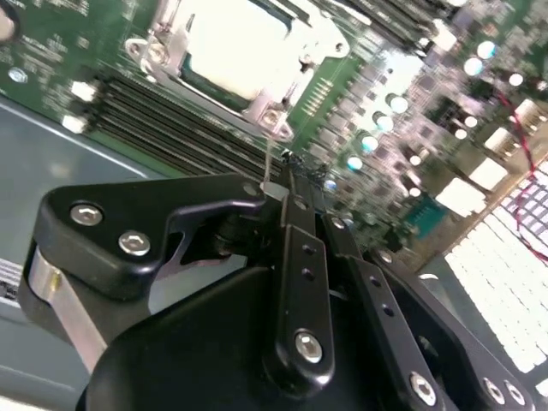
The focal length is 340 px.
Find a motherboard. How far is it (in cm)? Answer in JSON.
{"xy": [375, 92], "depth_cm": 19.0}
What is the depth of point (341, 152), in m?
0.209
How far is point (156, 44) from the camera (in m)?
0.175
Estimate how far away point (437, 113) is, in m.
0.196
